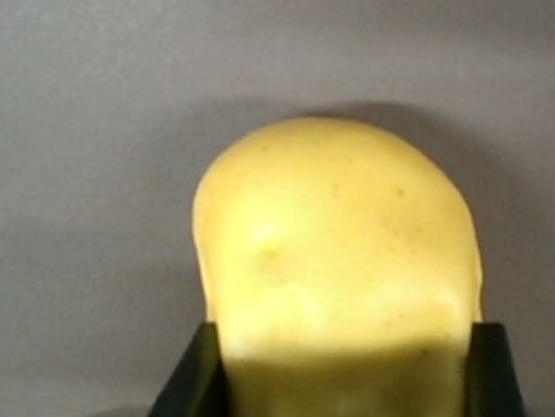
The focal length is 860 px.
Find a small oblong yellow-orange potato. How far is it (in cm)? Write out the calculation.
Position in the image: (335, 296)
Edge pixels: (224, 371), (468, 350)
Apparent span = sqrt((468 - 224)**2 + (371 - 350)**2) = 245 px
Actual span ~ 4.0 cm
Depth = focal length * actual span / apparent span = 860 * 4.0 / 245 = 14.0 cm
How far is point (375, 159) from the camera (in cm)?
14.7
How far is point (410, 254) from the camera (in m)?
0.14
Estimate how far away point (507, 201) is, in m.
0.17
